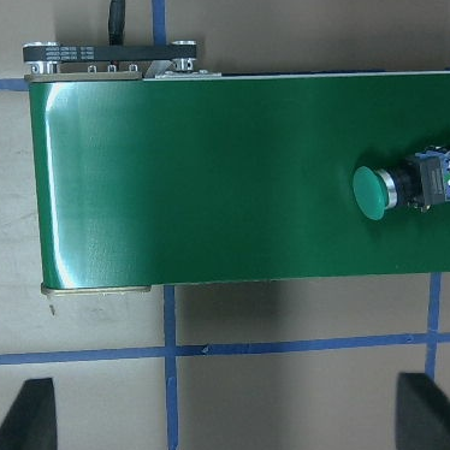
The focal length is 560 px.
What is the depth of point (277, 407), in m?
0.516
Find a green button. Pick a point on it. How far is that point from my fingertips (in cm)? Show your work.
Where the fingertips would meet: pixel (220, 387), depth ≈ 16.0 cm
Green button: pixel (371, 191), depth ≈ 39.2 cm
Ahead = object depth − fingertip depth = 39.2 − 16.0 = 23.2 cm
Right of the fingertips ≈ 12.4 cm
Down from the fingertips ≈ -5.4 cm
Straight-line distance = √(ahead² + right² + down²) = √(23.2² + 12.4² + (-5.4)²) = 26.9 cm
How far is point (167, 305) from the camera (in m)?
0.492
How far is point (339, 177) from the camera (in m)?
0.406
